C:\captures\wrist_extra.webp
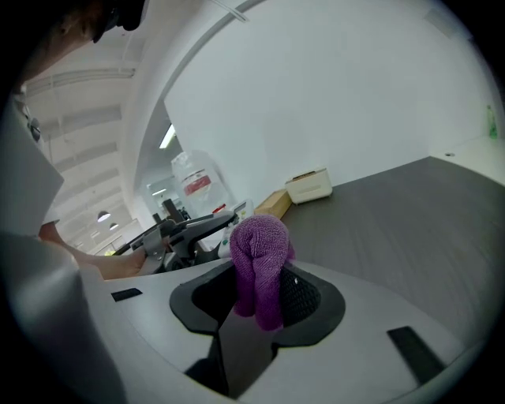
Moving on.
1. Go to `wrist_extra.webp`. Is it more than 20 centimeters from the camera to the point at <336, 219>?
yep
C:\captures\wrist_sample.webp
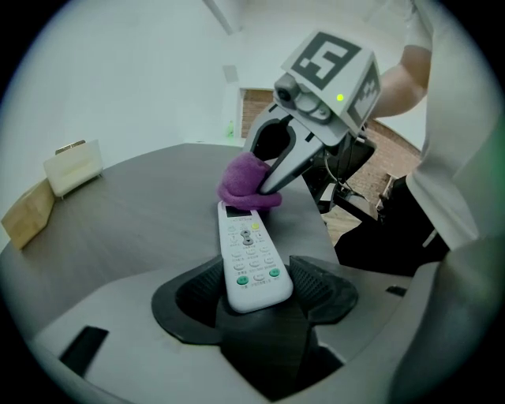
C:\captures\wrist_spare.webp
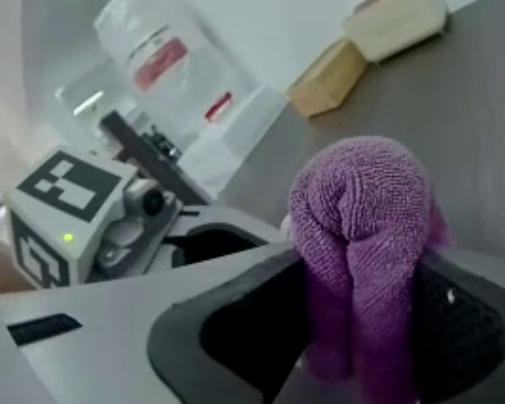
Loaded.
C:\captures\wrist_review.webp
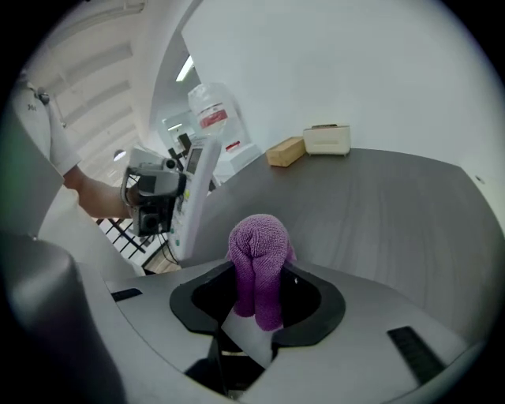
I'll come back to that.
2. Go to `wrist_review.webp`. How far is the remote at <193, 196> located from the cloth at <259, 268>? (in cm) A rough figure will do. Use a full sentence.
The 3D distance between the remote at <193, 196> and the cloth at <259, 268> comes to 8 centimeters.
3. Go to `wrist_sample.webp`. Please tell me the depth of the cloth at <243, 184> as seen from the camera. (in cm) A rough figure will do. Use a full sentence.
The distance between the lens and the cloth at <243, 184> is 13 centimeters.
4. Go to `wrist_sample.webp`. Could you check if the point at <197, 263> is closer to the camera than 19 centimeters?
yep
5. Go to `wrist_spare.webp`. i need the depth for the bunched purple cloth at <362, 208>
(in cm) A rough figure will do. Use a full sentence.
The camera is separated from the bunched purple cloth at <362, 208> by 9 centimeters.
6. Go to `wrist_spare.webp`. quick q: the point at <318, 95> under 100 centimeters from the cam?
yep
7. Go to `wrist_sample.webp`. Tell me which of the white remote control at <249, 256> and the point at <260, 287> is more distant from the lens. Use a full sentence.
Of the white remote control at <249, 256> and the point at <260, 287>, the more remote from the camera is the white remote control at <249, 256>.
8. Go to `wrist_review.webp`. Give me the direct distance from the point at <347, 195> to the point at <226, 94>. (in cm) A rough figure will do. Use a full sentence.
The point at <347, 195> and the point at <226, 94> are 84 centimeters apart.
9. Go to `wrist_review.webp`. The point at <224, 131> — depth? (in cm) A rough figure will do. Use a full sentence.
By my estimate, the point at <224, 131> is 66 centimeters from the camera.
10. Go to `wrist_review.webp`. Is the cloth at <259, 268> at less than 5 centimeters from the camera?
nope
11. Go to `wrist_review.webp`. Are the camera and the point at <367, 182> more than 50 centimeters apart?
nope
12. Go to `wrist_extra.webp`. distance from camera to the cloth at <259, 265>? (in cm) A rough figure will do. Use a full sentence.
From the lens, the cloth at <259, 265> is about 9 centimeters away.
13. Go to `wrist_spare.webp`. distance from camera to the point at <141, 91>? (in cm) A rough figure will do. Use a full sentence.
The point at <141, 91> has a depth from the camera of 82 centimeters.
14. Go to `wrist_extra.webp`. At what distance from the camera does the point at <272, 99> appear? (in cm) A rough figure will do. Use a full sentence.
Looking through the camera, the point at <272, 99> is about 52 centimeters away.
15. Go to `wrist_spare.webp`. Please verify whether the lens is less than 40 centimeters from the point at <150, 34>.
nope
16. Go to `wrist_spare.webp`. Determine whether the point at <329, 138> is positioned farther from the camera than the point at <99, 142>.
nope
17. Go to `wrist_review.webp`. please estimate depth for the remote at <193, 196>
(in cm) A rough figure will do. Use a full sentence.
The z-distance from the camera to the remote at <193, 196> is 10 centimeters.
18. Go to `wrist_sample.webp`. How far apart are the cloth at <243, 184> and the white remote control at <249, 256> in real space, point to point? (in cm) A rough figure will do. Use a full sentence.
The vector from the cloth at <243, 184> to the white remote control at <249, 256> has a length of 8 centimeters.
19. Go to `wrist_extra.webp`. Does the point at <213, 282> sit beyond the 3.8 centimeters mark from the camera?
yep
